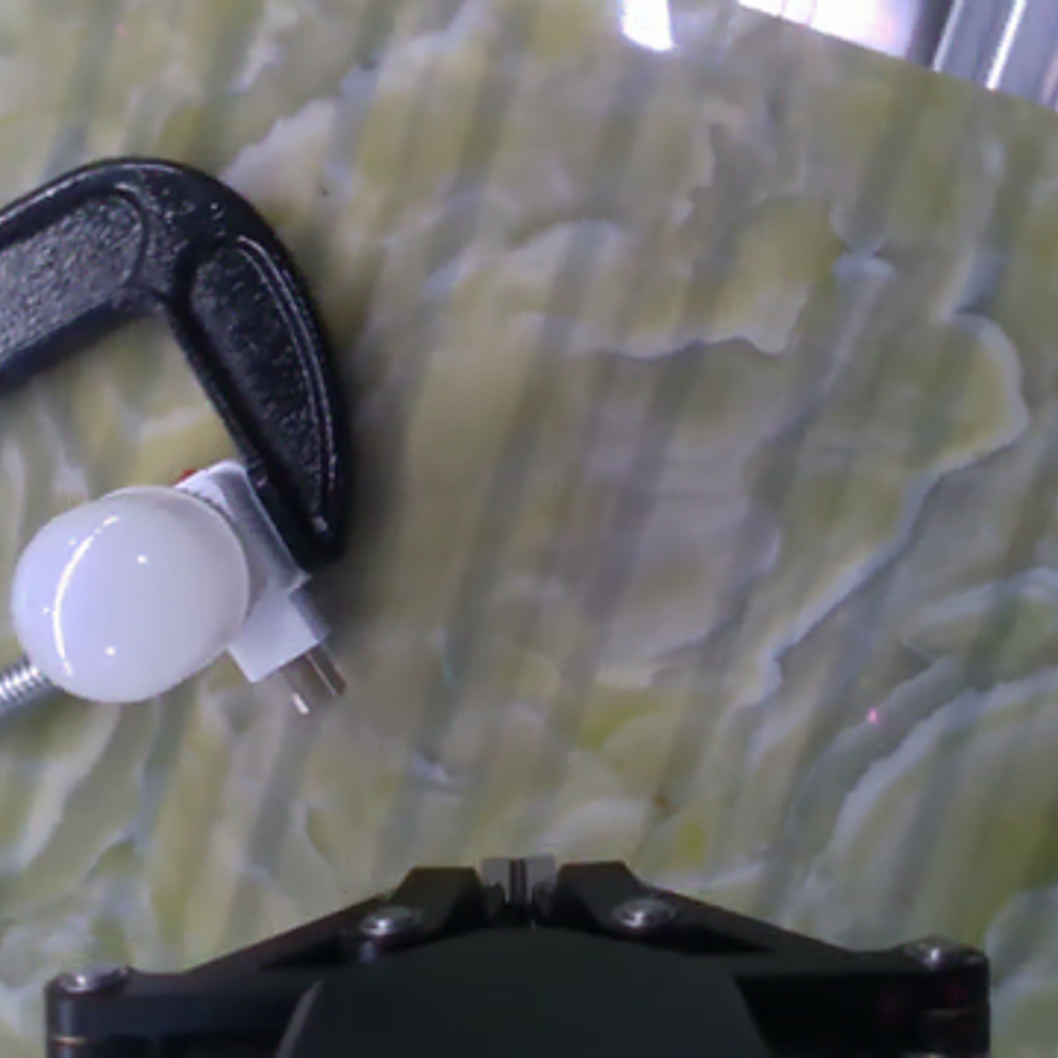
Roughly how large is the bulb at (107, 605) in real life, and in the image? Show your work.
True span ≈ 5.5 cm
Endpoints: (23, 648), (239, 540)
Span in pixels = √((239 - 23)² + (648 - 540)²) = 241 px
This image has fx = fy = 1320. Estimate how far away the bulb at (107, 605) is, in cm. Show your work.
Distance = focal length · true span / span in pixels = 1320 · 5.5 / 241 = 30.1 cm
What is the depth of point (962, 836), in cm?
42.1
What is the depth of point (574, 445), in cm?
40.9
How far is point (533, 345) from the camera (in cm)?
40.6
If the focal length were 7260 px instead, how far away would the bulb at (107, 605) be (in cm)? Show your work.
Distance = focal length · true span / span in pixels = 7260 · 5.5 / 241 = 165.7 cm
